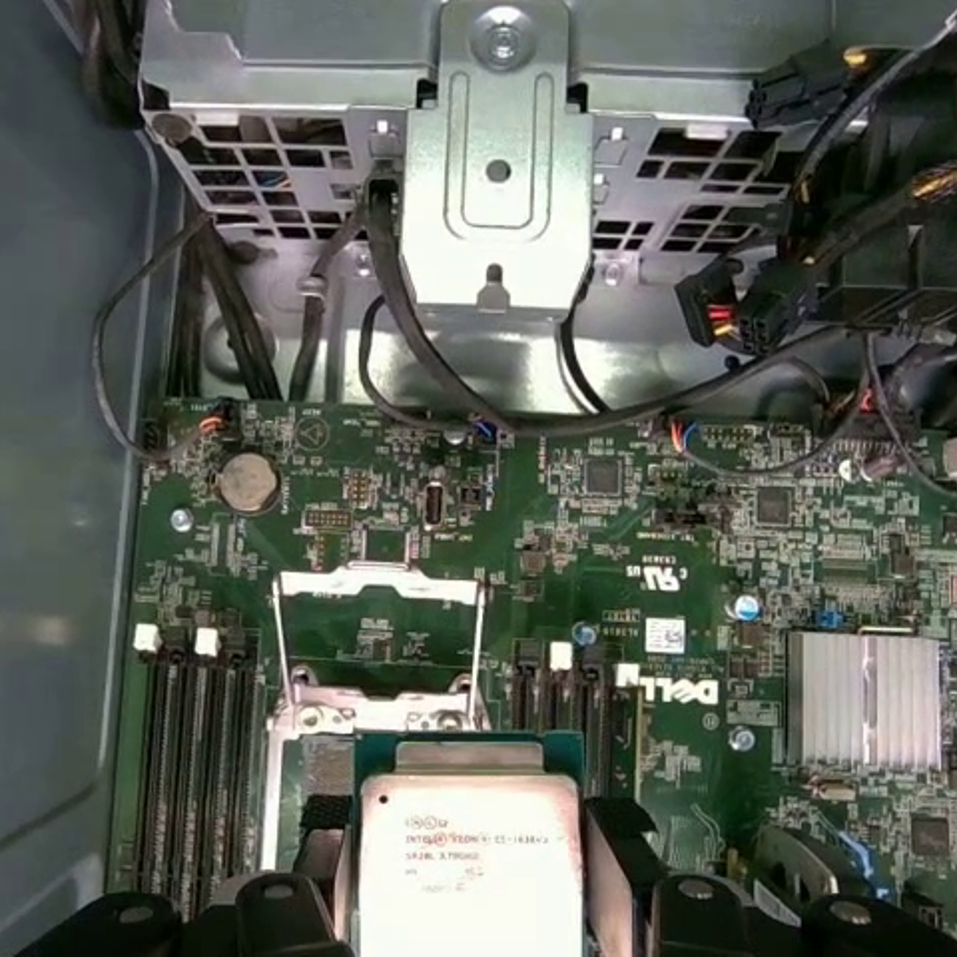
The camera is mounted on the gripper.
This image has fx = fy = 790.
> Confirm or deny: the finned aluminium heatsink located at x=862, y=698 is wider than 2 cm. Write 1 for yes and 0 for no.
1
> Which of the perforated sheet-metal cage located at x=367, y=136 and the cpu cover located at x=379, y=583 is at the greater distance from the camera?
cpu cover
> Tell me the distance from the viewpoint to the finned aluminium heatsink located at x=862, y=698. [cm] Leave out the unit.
24.8
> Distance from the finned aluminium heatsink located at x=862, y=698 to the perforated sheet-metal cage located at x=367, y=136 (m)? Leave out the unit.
0.229
